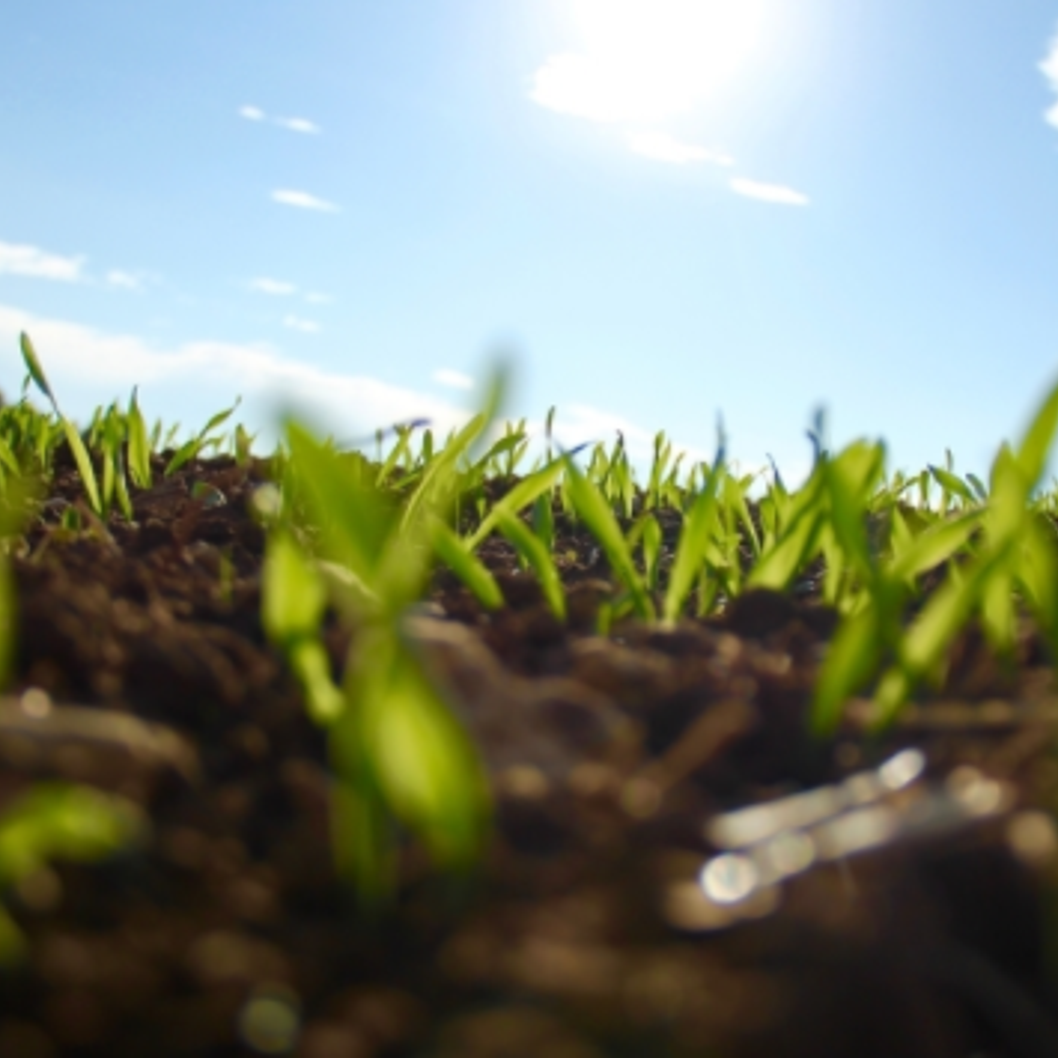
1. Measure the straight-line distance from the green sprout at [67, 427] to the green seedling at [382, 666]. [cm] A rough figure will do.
41 centimetres
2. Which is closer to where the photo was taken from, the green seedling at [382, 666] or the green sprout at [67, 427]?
the green seedling
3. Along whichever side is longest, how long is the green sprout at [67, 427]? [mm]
76 millimetres
